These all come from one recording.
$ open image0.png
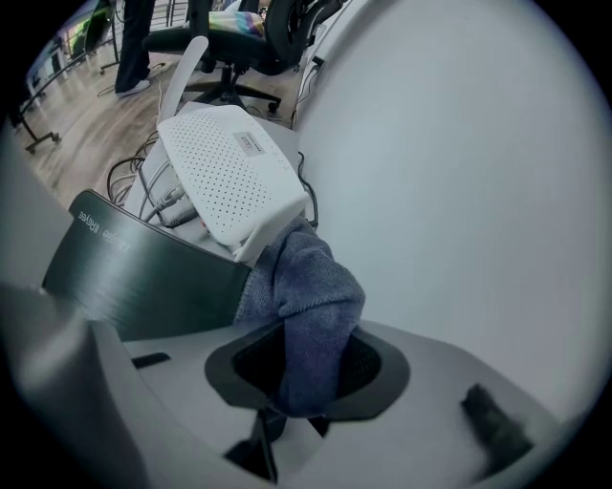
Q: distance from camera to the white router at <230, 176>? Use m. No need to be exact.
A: 0.12
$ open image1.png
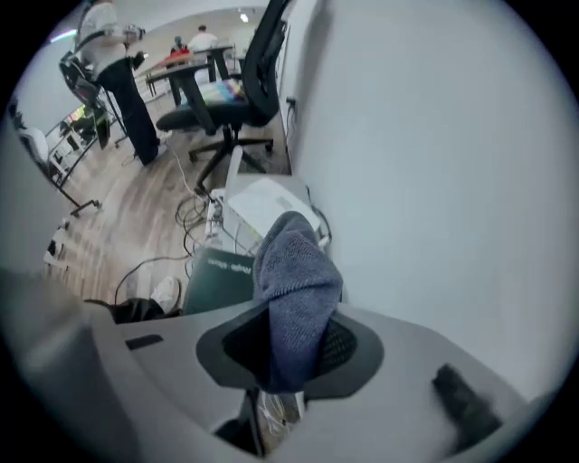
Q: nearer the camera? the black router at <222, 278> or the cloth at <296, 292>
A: cloth
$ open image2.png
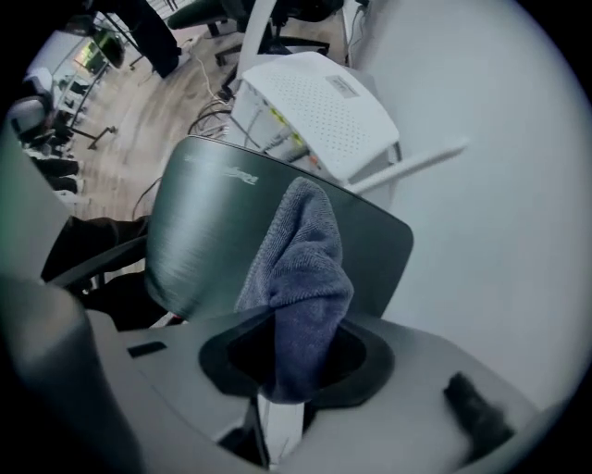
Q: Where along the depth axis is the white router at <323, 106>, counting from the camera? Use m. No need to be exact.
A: 0.11
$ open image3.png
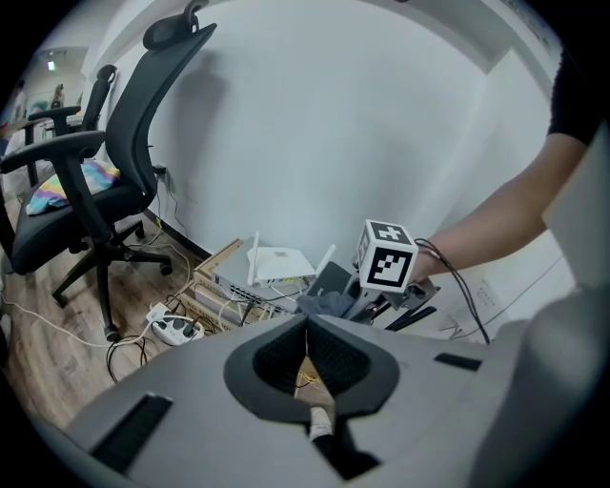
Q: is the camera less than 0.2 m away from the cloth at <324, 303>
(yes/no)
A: no
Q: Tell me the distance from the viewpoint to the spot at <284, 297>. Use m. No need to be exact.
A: 0.34
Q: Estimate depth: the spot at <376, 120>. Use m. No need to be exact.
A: 0.30
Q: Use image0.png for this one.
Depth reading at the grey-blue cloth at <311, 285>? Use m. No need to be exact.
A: 0.09
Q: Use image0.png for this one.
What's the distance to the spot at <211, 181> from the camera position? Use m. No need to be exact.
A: 0.11
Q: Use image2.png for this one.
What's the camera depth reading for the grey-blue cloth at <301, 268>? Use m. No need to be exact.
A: 0.09
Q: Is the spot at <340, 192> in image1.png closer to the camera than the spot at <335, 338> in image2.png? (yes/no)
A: no
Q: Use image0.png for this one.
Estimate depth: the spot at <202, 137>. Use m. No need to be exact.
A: 0.11
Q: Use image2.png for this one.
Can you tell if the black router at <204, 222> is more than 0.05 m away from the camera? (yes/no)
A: yes
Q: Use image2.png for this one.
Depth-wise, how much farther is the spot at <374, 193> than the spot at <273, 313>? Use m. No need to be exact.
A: 0.08
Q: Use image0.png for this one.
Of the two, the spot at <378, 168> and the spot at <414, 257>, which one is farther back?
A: spot at <378, 168>
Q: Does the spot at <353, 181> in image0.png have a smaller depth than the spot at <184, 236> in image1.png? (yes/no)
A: yes
